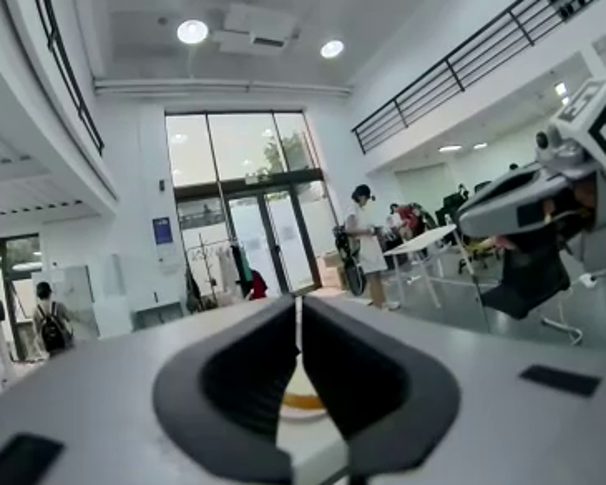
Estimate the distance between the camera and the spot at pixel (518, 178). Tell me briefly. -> Looks like 0.19 m.
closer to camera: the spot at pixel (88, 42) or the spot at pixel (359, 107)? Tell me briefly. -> The spot at pixel (88, 42), I think.
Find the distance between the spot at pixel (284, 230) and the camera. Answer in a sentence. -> The spot at pixel (284, 230) sits about 5.29 m away.
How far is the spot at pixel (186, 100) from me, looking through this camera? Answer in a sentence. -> It's roughly 4.21 m from the lens.
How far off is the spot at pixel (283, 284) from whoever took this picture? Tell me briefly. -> Around 5.12 m.
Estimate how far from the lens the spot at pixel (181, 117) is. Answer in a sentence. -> The camera is 4.39 m from the spot at pixel (181, 117).
